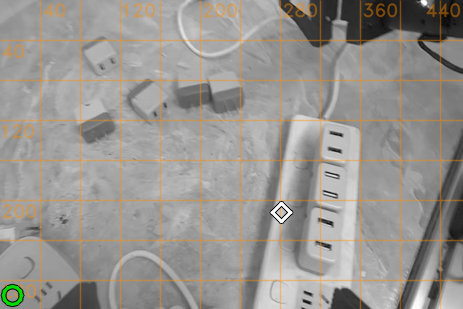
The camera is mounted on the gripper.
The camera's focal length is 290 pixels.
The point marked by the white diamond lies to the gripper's right.
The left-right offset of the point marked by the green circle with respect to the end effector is 0.184 m to the left.
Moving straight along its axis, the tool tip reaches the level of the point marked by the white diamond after 0.168 m.
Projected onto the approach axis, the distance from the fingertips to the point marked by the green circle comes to 0.120 m.
